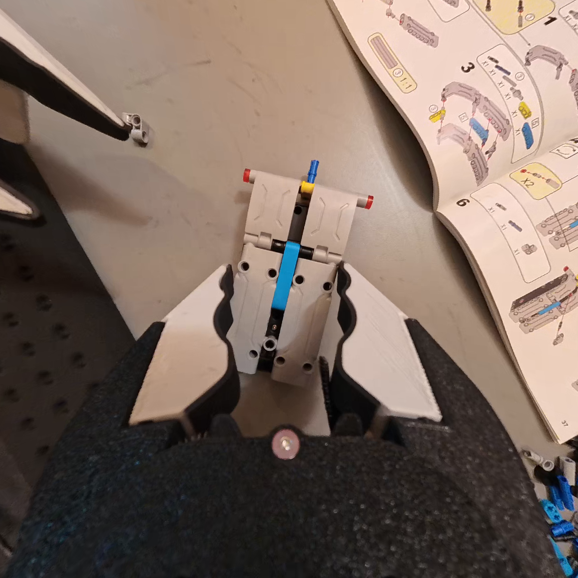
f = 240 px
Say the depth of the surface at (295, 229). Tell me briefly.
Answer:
From where the picture was taken, the surface at (295, 229) is about 14.1 cm away.
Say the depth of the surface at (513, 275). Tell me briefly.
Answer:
From where the picture was taken, the surface at (513, 275) is about 15.5 cm away.
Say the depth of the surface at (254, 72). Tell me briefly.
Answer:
From where the picture was taken, the surface at (254, 72) is about 16.2 cm away.
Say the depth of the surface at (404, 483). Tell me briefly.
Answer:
From where the picture was taken, the surface at (404, 483) is about 4.6 cm away.
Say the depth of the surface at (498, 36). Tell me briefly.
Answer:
From where the picture was taken, the surface at (498, 36) is about 14.6 cm away.
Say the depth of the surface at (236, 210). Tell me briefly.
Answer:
From where the picture was taken, the surface at (236, 210) is about 16.8 cm away.
